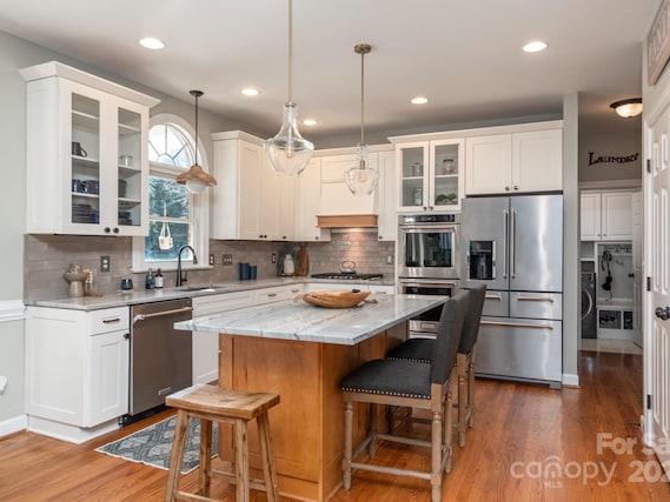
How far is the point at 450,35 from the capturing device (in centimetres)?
324

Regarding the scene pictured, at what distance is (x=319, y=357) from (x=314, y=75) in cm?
262

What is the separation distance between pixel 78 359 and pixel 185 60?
2.30 metres

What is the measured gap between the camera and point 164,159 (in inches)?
177

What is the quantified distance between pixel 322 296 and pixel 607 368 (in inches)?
149

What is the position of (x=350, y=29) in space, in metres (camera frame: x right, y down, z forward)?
(0.10, -1.47, 3.17)

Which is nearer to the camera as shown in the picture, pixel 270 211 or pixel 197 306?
pixel 197 306

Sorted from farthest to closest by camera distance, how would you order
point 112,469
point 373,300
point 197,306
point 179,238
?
point 179,238 → point 197,306 → point 373,300 → point 112,469

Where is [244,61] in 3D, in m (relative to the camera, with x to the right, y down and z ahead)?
(-0.70, -1.47, 3.72)

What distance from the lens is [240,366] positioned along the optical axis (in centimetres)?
245

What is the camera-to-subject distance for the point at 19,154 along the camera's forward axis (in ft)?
10.8

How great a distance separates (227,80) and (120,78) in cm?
89

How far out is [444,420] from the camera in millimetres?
2790

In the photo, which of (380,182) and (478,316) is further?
(380,182)

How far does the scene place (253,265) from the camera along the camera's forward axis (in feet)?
18.6

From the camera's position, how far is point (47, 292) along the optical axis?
3.42 meters

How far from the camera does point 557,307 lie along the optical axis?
4309 millimetres

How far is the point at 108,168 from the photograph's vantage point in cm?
353

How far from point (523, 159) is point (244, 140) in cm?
280

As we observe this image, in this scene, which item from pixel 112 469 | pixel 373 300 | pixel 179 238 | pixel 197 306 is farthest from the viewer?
pixel 179 238

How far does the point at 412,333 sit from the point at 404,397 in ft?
8.41

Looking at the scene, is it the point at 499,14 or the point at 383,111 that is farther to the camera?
the point at 383,111

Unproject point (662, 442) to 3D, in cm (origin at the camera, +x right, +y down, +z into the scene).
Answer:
(188, 110, 271)
